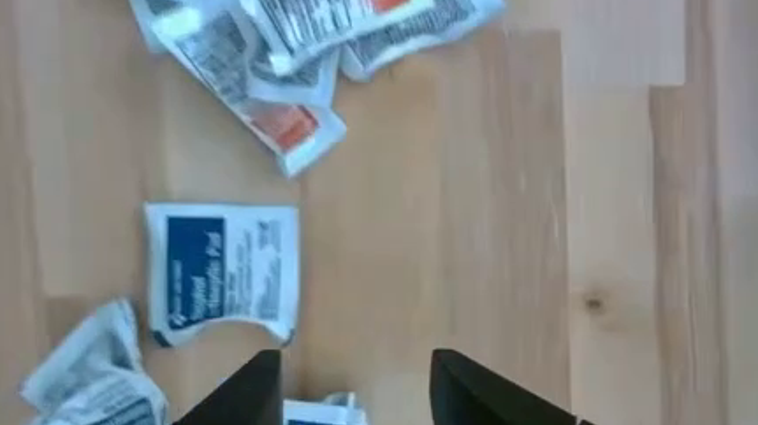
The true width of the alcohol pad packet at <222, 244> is 5 cm.
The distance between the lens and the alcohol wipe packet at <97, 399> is 18 cm.
